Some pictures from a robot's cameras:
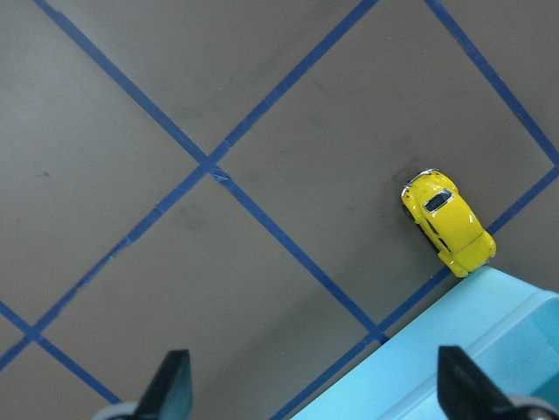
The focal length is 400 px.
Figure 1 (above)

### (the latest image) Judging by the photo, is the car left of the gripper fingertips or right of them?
right

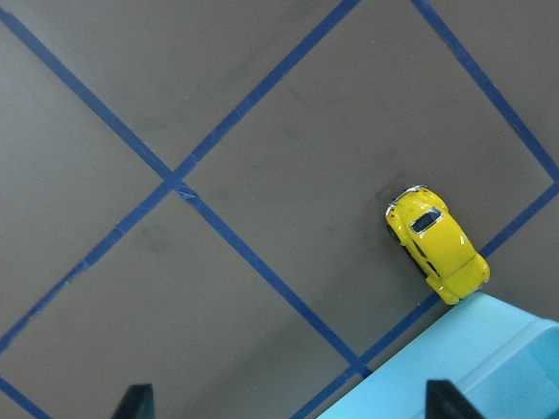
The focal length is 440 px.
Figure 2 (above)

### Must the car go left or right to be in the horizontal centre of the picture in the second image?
left

